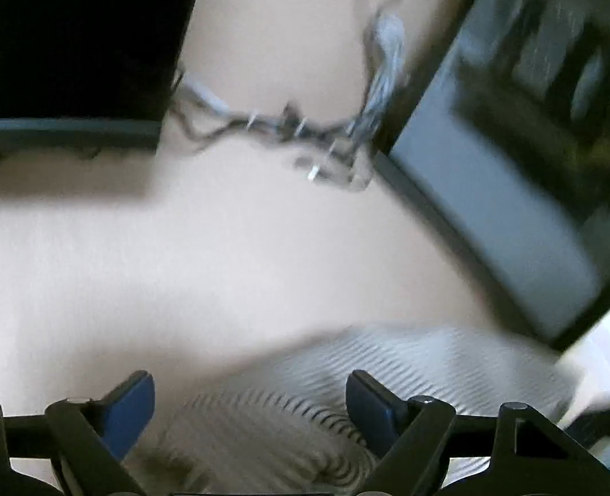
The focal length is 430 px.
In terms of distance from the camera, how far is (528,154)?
41.7 cm

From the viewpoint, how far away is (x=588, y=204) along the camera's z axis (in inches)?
14.28

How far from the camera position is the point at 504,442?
72 millimetres

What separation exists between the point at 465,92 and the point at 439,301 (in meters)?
0.252

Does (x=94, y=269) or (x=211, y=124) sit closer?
(x=94, y=269)

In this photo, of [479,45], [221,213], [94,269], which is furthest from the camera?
[479,45]

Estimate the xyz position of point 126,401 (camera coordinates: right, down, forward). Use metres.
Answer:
(-0.048, 0.041, 0.103)

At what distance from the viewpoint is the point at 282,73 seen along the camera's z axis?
18.92 inches

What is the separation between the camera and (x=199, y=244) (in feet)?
1.074

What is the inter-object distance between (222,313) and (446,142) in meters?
0.353

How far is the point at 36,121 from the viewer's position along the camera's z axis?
0.180 m

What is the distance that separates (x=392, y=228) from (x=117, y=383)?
1.159 feet

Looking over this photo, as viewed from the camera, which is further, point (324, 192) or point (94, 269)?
point (324, 192)

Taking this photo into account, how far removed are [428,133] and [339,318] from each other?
29.3 centimetres

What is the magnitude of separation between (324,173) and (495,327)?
268 millimetres

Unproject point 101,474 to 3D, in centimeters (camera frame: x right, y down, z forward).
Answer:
(-3.5, 4.0, 6.1)

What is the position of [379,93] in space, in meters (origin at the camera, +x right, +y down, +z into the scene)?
(0.105, -0.209, 0.551)

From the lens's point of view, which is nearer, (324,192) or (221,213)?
(221,213)

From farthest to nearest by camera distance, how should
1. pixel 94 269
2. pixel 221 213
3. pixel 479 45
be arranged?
pixel 479 45 → pixel 221 213 → pixel 94 269

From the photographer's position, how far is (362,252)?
0.422 m

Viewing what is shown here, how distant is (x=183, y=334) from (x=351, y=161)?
0.354 meters

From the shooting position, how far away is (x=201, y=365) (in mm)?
243

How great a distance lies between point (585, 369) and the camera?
0.466 meters
